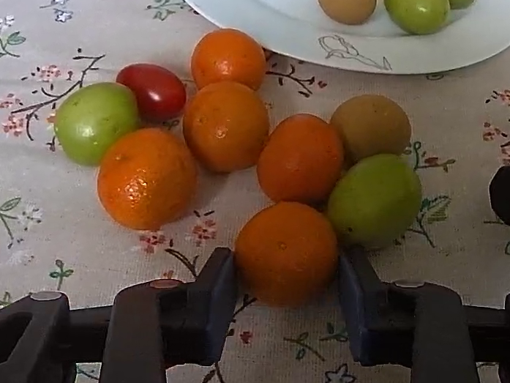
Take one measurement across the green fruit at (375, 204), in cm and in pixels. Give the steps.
True size ≈ 2.7 cm
Endpoints: (345, 174), (404, 233)
Size in pixels = sqrt((404 - 345)^2 + (233 - 174)^2) = 83 px
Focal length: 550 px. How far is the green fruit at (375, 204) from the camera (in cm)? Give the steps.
Depth = focal length * true size / size in pixels = 550 * 2.7 / 83 = 17.9 cm
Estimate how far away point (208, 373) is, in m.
0.15
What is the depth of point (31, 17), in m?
0.26
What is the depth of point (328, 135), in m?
0.18
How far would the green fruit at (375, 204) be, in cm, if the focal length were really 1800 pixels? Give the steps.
Depth = focal length * true size / size in pixels = 1800 * 2.7 / 83 = 58.6 cm
